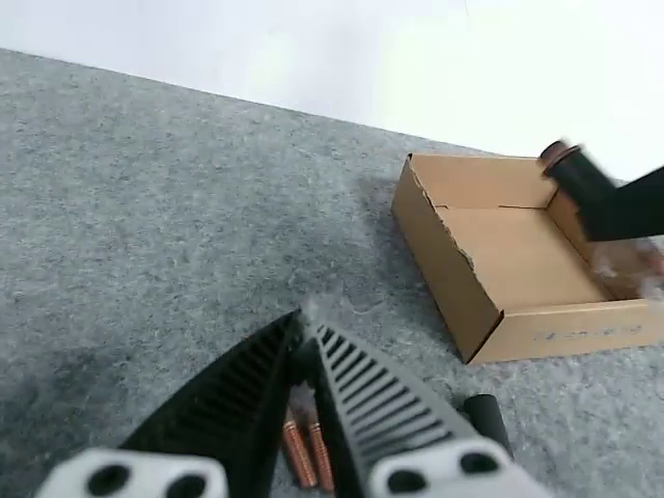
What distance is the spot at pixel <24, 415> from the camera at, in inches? I'd say 8.5 in.
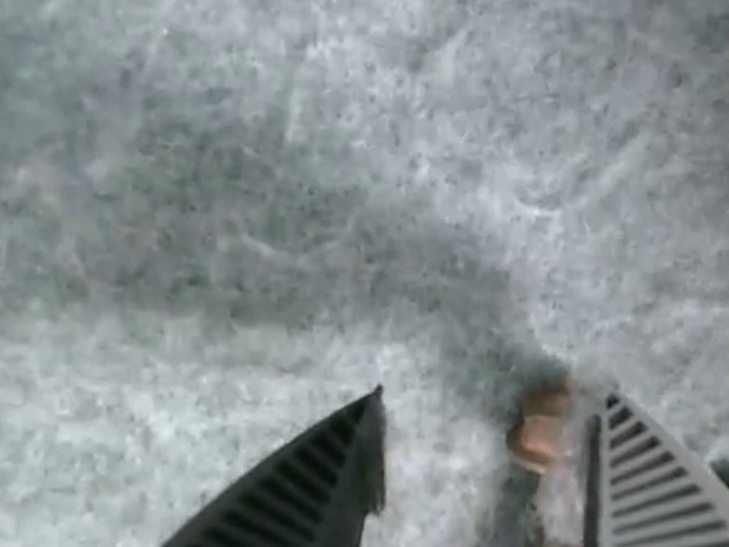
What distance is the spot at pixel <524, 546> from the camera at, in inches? I'd say 5.9 in.
